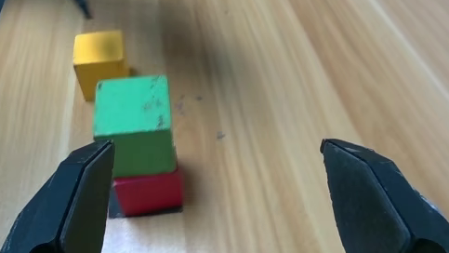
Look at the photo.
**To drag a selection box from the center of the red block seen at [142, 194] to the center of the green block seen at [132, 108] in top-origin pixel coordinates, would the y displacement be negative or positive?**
negative

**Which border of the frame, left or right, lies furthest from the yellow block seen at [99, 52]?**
right

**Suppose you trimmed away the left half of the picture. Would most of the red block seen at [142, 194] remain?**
no

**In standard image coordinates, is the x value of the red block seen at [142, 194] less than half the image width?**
yes

